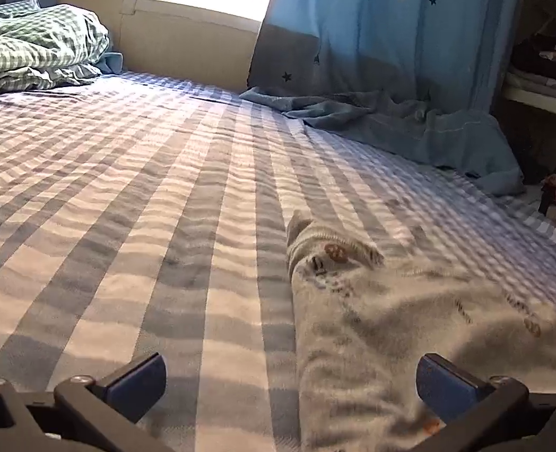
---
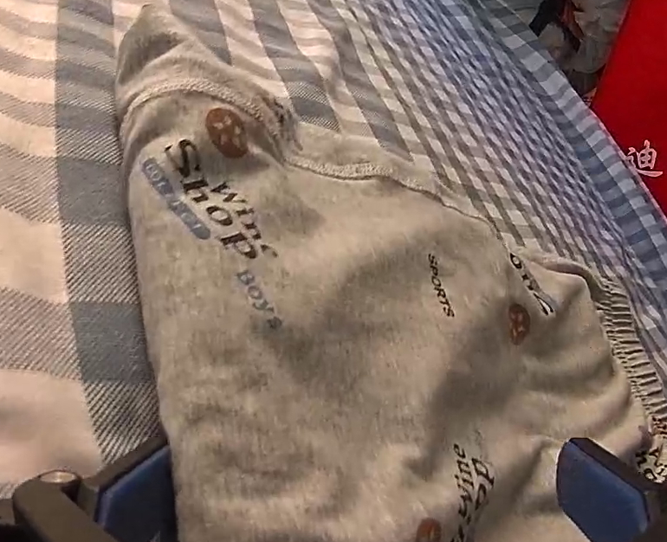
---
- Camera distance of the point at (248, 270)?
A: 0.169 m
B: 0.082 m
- A
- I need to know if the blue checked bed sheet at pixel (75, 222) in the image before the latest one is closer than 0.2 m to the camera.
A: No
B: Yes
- A
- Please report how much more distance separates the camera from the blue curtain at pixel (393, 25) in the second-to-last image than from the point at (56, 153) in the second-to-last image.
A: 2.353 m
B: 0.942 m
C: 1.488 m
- B
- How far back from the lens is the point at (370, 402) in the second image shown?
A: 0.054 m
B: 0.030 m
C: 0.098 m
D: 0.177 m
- D
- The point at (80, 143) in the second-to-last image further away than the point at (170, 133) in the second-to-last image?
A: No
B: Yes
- A
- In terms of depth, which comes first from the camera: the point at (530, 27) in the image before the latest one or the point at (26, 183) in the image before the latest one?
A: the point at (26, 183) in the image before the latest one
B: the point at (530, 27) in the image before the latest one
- A
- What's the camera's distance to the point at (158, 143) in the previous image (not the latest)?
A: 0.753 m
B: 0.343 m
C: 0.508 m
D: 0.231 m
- C
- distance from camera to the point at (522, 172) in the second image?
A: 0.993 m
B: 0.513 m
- B
